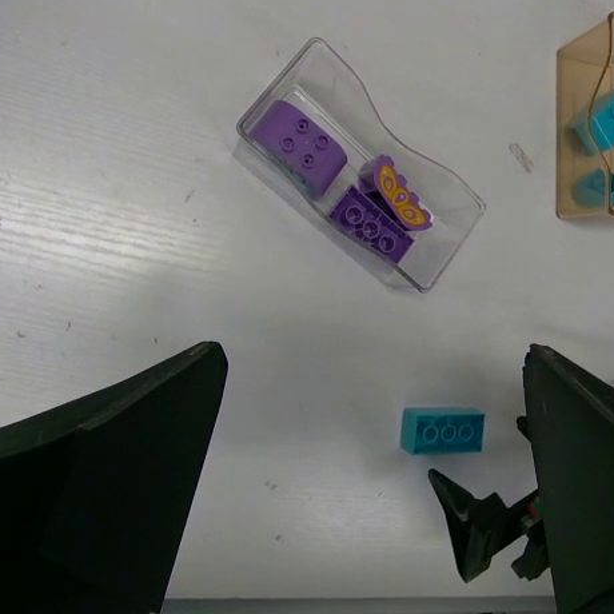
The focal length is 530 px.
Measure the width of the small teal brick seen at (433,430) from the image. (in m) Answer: 0.035m.
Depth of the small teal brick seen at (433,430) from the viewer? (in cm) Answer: 41.0cm.
